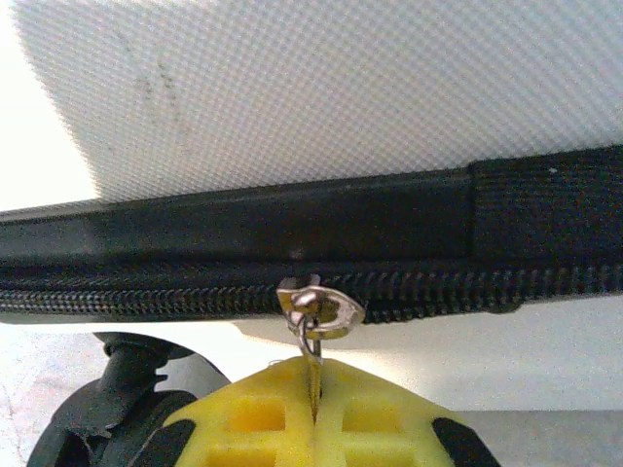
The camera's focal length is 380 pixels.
The spot at pixel (274, 298) appears at a camera distance of 70 mm.
The spot at pixel (37, 415) is at a depth of 203 mm.
Seen from the camera, the spot at pixel (125, 165) lies at a depth of 67 mm.
In camera coordinates, the spot at pixel (257, 27) has a depth of 49 mm.
The camera sees the spot at pixel (573, 114) at a depth of 51 mm.
The spot at pixel (164, 270) sits 76 mm from the camera.
The depth of the spot at pixel (381, 289) is 64 mm.
